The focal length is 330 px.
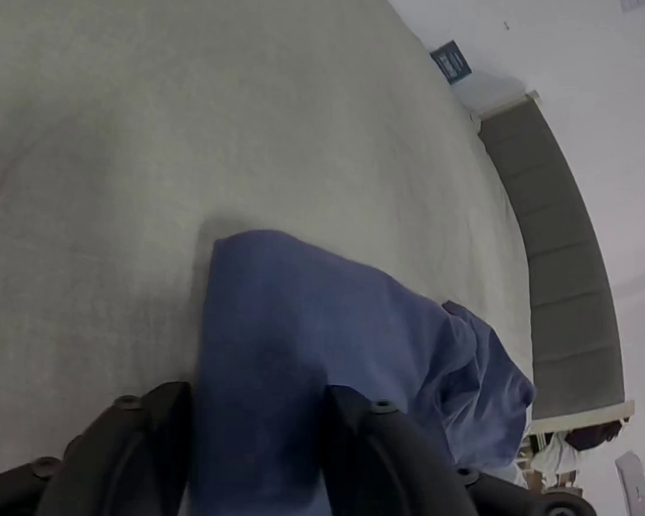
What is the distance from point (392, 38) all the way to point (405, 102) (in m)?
0.217

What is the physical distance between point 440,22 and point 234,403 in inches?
50.33

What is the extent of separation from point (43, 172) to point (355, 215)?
15.7 centimetres

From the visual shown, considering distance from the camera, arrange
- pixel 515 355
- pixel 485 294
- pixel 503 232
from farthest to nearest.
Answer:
pixel 503 232 → pixel 515 355 → pixel 485 294

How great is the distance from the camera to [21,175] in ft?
0.198

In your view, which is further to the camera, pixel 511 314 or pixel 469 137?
pixel 469 137

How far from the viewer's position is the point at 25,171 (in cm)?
6.1

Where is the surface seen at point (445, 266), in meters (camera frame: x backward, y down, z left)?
(-0.311, 0.009, -0.121)

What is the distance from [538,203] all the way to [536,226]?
83mm

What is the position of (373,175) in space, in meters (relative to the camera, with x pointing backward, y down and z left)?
(-0.226, -0.057, -0.037)

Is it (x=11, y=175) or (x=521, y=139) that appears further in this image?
(x=521, y=139)

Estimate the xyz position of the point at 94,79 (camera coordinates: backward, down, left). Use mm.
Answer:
(-80, -59, 73)

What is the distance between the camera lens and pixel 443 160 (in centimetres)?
43.0

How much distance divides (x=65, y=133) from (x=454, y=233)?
1.232ft

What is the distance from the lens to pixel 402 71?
0.420m

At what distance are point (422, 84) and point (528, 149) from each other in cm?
81.3

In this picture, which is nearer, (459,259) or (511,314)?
(459,259)

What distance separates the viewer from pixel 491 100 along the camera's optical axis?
123.5 centimetres

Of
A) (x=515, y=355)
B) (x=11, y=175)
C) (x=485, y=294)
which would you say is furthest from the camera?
(x=515, y=355)

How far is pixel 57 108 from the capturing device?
69mm

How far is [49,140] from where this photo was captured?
0.221 feet

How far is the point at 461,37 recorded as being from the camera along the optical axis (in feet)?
3.195

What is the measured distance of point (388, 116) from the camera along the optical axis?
29.3cm
